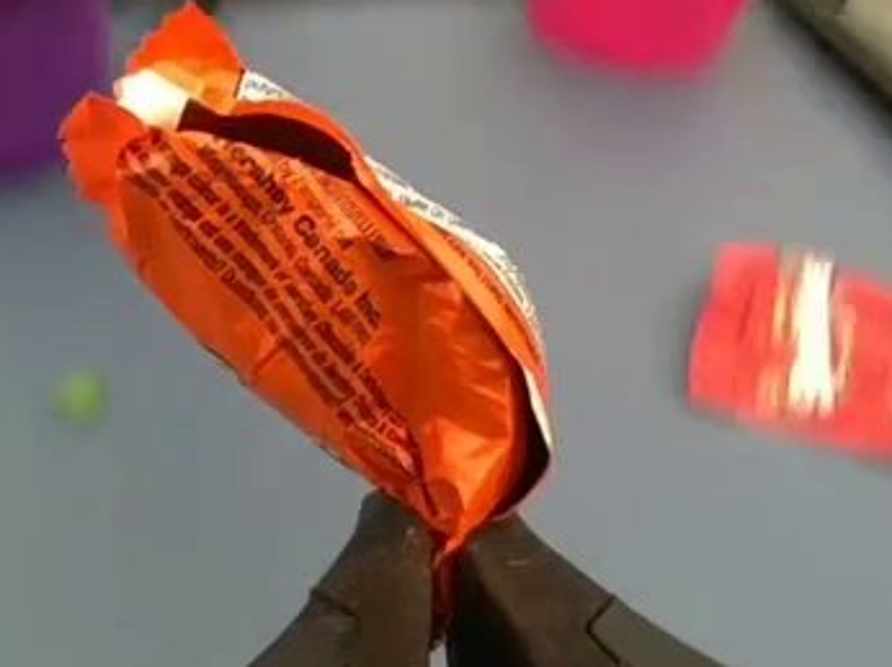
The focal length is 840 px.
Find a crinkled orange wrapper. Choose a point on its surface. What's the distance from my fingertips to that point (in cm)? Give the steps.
Where the fingertips would meet: at (446, 521), depth ≈ 10.9 cm
Crinkled orange wrapper: at (328, 281), depth ≈ 8.9 cm
Ahead = object depth − fingertip depth = 8.9 − 10.9 = -2.0 cm
Right of the fingertips ≈ -1.4 cm
Down from the fingertips ≈ -2.9 cm
Straight-line distance = √(ahead² + right² + down²) = √((-2.0)² + (-1.4)² + (-2.9)²) = 3.8 cm
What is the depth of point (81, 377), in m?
0.285
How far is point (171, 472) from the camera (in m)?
0.261
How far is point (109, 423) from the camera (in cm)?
27.4
